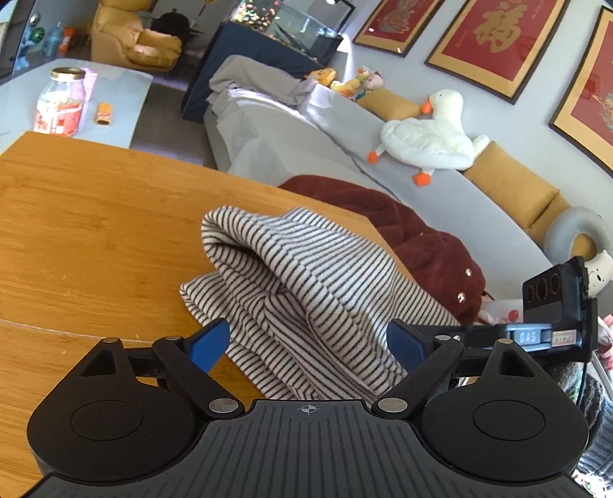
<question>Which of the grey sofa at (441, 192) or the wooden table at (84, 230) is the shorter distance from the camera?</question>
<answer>The wooden table.</answer>
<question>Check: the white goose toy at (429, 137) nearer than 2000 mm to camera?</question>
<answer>Yes.</answer>
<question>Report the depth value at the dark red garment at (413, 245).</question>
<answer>Around 534 mm.</answer>
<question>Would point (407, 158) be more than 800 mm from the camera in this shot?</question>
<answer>Yes.</answer>
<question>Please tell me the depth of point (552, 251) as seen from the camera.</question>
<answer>Around 699 mm.</answer>
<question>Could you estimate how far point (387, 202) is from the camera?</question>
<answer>Around 675 mm.</answer>
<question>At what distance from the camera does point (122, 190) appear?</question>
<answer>Around 231 mm.</answer>
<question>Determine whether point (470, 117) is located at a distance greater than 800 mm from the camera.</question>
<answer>Yes.</answer>
